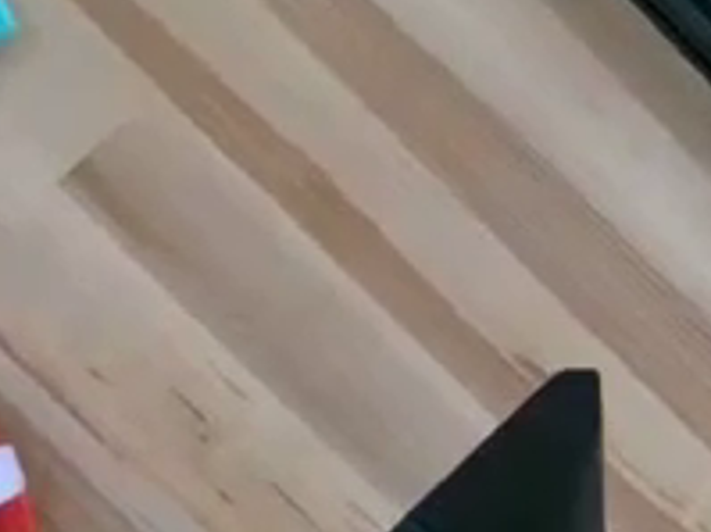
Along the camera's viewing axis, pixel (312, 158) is thirty-nine centimetres out.
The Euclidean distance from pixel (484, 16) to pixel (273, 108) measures eight centimetres.
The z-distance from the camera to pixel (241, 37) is thirty-nine centimetres.
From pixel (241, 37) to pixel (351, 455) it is fourteen centimetres.
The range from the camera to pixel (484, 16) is forty centimetres.
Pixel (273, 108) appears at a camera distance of thirty-nine centimetres.
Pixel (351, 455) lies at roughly thirty-eight centimetres from the camera.
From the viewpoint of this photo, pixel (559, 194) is thirty-nine centimetres away.
